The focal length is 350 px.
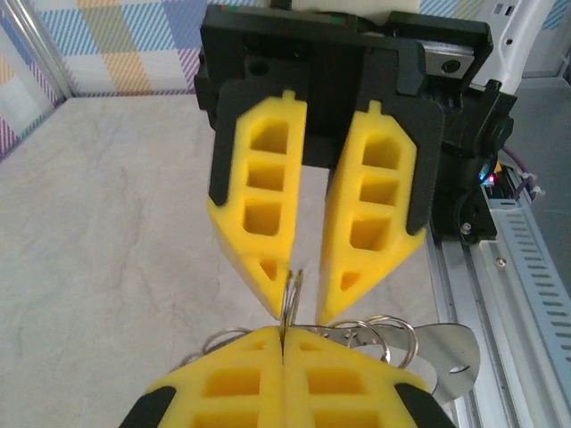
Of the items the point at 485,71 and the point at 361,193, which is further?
the point at 485,71

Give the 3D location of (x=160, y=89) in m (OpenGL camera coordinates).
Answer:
(-0.273, 0.285, -0.791)

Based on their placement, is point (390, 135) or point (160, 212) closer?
point (390, 135)

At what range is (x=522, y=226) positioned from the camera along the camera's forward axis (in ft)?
1.356

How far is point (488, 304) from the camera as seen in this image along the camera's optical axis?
352 mm

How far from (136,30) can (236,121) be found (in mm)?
744

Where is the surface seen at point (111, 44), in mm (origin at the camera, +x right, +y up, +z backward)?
(-356, 359, -728)

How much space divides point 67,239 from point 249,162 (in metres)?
0.473

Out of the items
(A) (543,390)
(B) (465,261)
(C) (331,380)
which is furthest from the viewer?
(B) (465,261)

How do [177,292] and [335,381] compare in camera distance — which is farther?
[177,292]

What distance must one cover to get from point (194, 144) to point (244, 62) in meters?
0.514

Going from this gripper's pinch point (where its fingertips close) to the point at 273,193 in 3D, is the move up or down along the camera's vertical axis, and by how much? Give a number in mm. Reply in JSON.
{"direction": "up", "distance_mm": 41}

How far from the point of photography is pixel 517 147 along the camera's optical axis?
51.0 cm

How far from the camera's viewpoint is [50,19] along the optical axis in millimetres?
705

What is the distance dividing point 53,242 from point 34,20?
0.511 meters

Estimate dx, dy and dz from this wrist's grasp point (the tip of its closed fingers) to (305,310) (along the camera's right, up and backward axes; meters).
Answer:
(0.026, -0.066, -0.277)

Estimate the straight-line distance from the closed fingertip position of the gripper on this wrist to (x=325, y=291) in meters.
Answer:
0.020

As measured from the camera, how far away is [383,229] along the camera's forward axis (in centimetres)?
10.3

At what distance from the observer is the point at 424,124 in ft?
0.336

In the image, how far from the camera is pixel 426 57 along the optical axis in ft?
0.361

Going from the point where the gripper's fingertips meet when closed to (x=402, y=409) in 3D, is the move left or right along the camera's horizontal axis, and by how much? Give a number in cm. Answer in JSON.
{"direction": "right", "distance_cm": 1.9}

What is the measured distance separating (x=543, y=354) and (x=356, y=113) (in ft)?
1.121

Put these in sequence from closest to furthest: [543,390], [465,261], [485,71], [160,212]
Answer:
1. [543,390]
2. [485,71]
3. [465,261]
4. [160,212]

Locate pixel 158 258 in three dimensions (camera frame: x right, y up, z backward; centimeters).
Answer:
(-15.3, -5.4, -43.7)

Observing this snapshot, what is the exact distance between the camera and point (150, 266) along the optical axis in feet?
1.414

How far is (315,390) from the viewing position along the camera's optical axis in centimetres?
7.0

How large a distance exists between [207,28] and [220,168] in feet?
0.148
